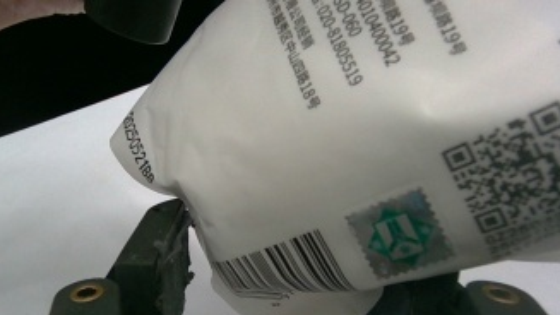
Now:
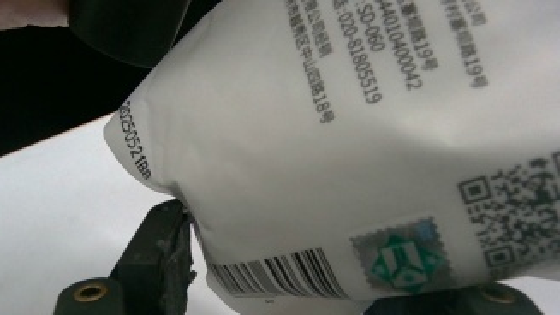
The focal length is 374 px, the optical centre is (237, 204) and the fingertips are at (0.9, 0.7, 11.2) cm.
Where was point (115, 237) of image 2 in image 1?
[139, 197]
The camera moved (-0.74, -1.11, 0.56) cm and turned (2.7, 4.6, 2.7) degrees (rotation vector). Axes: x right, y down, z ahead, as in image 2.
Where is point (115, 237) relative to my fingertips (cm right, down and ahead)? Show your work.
In image 1: (139, 197)
Lens distortion: small
Without the rotation = (139, 197) rotated by (-2.7, -4.6, -2.7) degrees = (106, 220)
Disparity in y = 220 - 237 = -17 px
Pixels from centre = 220 - 204 = 16 px
Depth = (focal length * move down - pixels from centre * move ahead) / disparity = (374 * (-1.11) - 16 * 0.56) / (-17) = (-415.14 - 8.96) / (-17) = -424.1 / (-17) = 24.9 cm
Right of the camera = (x - centre x) * depth / focal length = (115 - 237) * 24.9 / 374 = -8.1 cm
Down from the camera = (y - centre y) * depth / focal length = (237 - 204) * 24.9 / 374 = 2.2 cm
From the fingertips = (right, down, depth) - fingertips = (-8.1, 2.2, 24.9) - (0.9, 0.7, 11.2) = (-9.0, 1.5, 13.7) cm
Between the fingers? no
